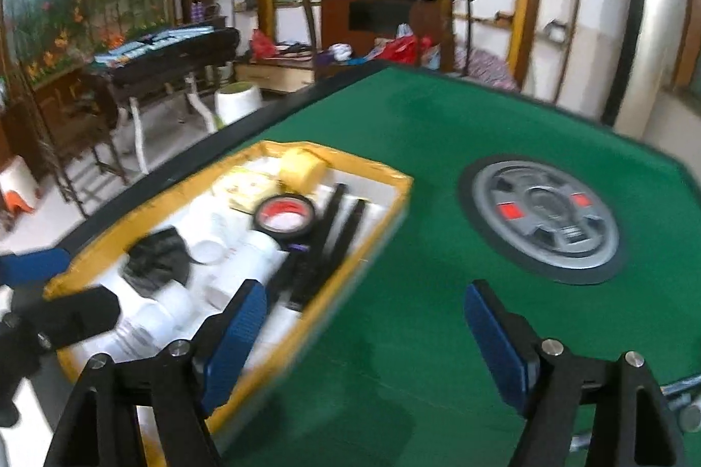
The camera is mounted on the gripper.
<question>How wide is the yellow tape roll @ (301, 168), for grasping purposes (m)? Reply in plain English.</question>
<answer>To grasp the yellow tape roll @ (301, 168), the gripper must open about 0.044 meters.</answer>
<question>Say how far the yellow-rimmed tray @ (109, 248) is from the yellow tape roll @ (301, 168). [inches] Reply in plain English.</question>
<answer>The distance of the yellow-rimmed tray @ (109, 248) from the yellow tape roll @ (301, 168) is about 7.9 inches.</answer>
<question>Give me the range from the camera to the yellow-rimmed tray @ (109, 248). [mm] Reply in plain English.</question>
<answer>The yellow-rimmed tray @ (109, 248) lies at roughly 203 millimeters from the camera.</answer>
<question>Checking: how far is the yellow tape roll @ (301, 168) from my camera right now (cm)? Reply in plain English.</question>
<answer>The yellow tape roll @ (301, 168) is at a depth of 29.4 centimeters.</answer>
